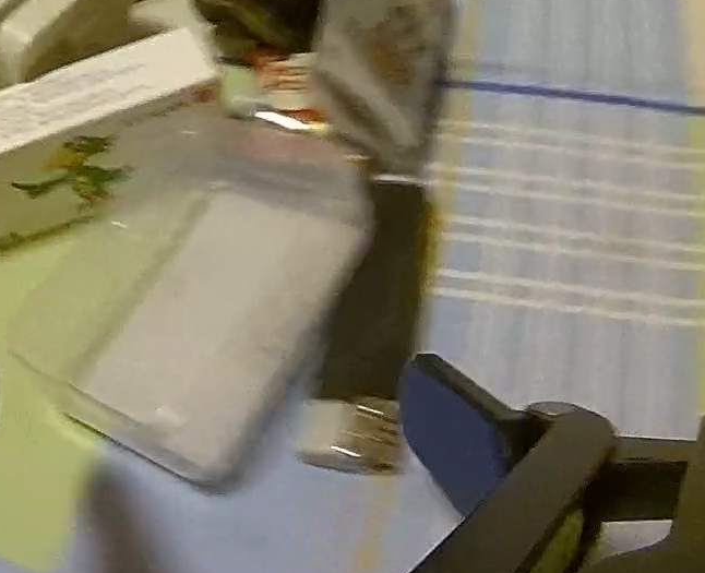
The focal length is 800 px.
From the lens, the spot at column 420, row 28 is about 0.24 m away.
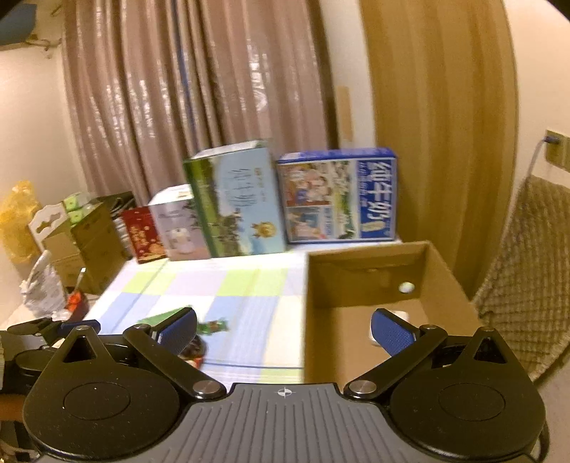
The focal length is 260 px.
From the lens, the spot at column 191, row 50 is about 1.16 m away.
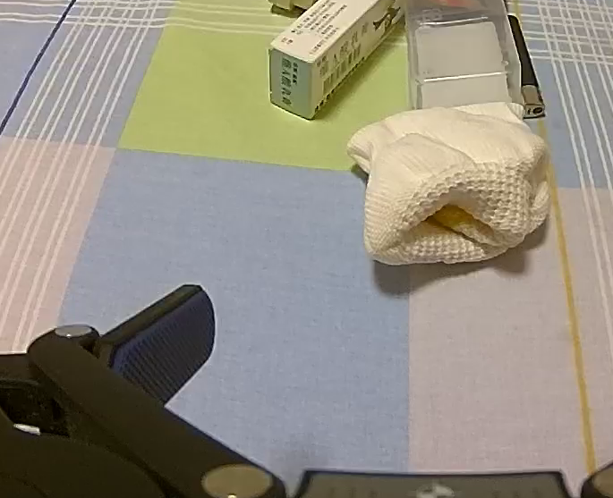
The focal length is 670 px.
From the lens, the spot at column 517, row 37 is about 0.37 m away.
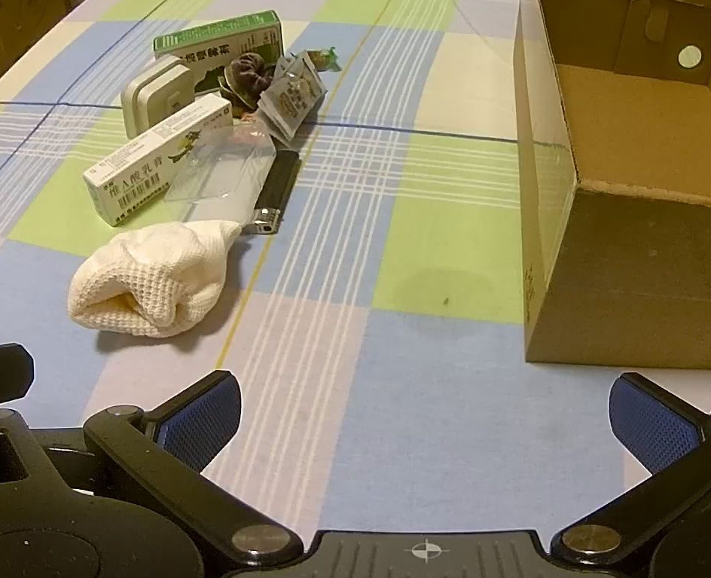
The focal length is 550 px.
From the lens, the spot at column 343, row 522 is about 0.26 m away.
